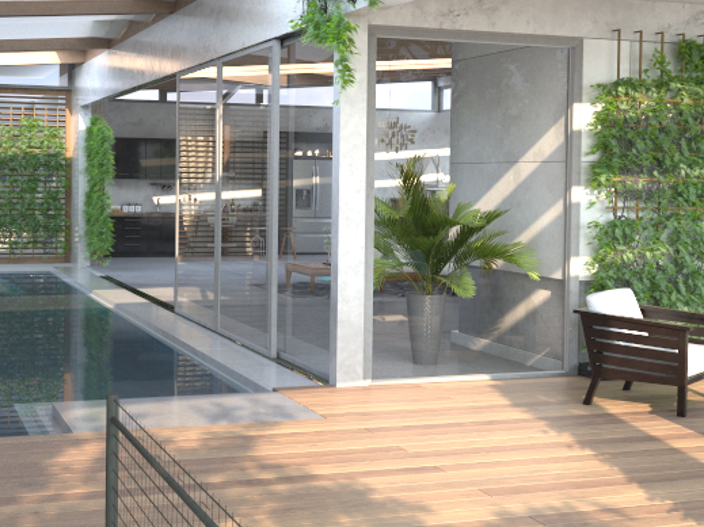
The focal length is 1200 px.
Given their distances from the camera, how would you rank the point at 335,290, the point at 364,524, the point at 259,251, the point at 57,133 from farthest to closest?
1. the point at 57,133
2. the point at 259,251
3. the point at 335,290
4. the point at 364,524

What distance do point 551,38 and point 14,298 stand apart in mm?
8885

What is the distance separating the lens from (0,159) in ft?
67.8

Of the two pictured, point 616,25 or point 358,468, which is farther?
point 616,25

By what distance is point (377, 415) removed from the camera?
307 inches

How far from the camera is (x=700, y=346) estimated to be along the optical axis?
840 centimetres

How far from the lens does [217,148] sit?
11.9 metres

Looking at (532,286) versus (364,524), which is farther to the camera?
(532,286)

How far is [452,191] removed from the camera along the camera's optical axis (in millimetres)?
9108

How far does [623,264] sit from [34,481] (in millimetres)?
5173

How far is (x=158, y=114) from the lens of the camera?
2346 centimetres

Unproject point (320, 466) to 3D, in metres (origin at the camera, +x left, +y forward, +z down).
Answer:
(0.17, 6.38, 1.07)

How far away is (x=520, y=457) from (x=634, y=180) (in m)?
3.52

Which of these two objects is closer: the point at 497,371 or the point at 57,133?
the point at 497,371

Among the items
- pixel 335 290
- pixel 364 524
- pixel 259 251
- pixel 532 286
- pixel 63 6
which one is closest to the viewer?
pixel 364 524

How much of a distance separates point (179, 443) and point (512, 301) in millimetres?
3419

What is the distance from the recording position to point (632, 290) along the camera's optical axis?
9406 mm

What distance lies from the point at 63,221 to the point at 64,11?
837cm

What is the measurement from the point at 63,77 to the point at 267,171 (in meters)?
11.9

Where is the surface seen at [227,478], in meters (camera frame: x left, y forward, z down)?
(0.63, 6.09, 1.08)

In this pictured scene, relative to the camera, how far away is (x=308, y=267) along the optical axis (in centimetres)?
965

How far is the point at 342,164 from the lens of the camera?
8712mm

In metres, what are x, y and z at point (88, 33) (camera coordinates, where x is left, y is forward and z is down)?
(3.67, 16.53, -3.21)
